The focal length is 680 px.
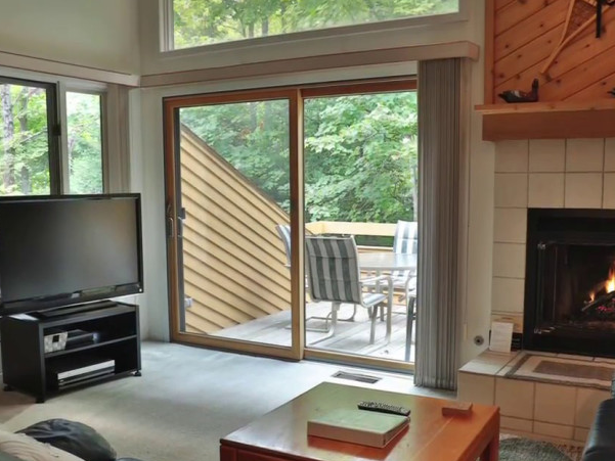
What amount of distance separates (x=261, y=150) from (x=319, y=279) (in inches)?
39.4

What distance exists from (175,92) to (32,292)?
1855mm

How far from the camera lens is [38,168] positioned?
15.0 ft

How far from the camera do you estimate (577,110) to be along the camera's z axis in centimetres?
346

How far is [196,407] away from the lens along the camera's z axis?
12.3 ft

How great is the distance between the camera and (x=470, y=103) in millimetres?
3953

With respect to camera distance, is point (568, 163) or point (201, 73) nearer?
point (568, 163)

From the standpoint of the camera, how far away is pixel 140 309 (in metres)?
5.32

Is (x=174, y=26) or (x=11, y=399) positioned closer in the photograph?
(x=11, y=399)

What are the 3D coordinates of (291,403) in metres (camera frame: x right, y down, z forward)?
(-0.06, 0.66, 2.59)

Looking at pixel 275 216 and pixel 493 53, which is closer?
pixel 493 53

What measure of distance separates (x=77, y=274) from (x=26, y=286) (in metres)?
0.35

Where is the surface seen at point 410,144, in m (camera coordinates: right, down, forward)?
(0.64, -0.54, 4.28)

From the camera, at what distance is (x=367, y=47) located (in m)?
4.25

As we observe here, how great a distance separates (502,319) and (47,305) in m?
2.64

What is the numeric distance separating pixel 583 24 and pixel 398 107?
1161 millimetres

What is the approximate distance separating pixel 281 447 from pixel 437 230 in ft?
6.99

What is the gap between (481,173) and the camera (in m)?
3.96

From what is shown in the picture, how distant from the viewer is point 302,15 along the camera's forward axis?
4579 millimetres

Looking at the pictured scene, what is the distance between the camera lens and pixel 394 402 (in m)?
2.57

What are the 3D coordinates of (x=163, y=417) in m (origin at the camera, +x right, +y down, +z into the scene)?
(-0.76, 0.99, 3.60)
